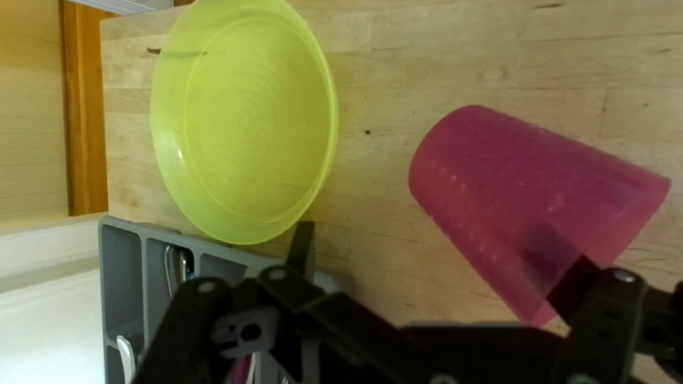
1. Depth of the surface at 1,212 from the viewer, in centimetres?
It's roughly 187.5 cm from the lens.
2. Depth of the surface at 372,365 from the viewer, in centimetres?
It's roughly 7.5 cm from the lens.
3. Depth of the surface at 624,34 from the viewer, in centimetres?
It's roughly 18.0 cm from the lens.
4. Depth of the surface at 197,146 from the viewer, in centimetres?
It's roughly 33.7 cm from the lens.
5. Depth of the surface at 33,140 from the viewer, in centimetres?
It's roughly 197.1 cm from the lens.
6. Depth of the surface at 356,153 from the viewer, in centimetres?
It's roughly 26.1 cm from the lens.
